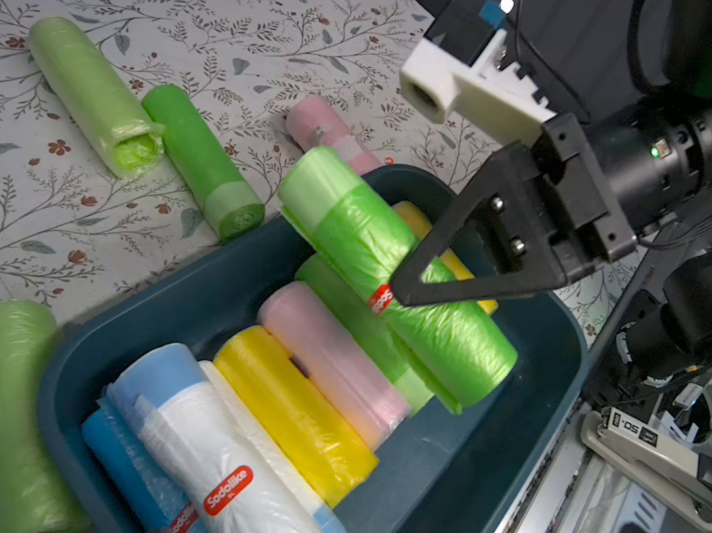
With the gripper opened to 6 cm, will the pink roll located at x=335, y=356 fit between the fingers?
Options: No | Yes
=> Yes
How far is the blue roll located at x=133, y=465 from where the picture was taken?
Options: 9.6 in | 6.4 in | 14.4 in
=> 9.6 in
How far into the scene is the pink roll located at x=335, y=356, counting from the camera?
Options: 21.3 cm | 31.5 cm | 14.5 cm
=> 31.5 cm
